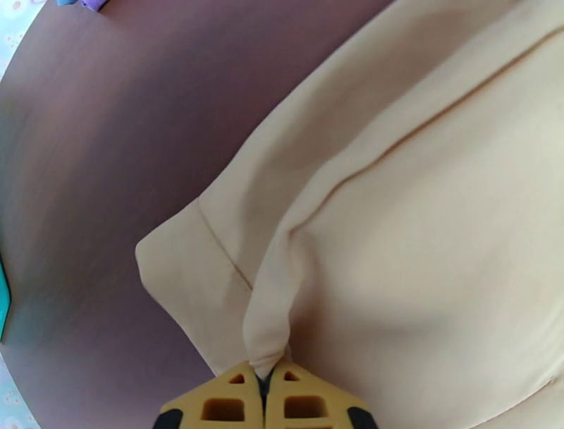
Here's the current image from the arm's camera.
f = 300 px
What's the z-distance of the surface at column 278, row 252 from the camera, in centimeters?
9.6cm
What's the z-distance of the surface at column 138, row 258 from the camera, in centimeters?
12.5cm
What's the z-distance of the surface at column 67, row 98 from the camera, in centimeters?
14.7cm
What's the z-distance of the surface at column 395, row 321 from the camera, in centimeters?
8.8cm
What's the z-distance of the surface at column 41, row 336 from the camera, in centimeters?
18.1cm
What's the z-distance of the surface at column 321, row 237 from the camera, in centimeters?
9.3cm
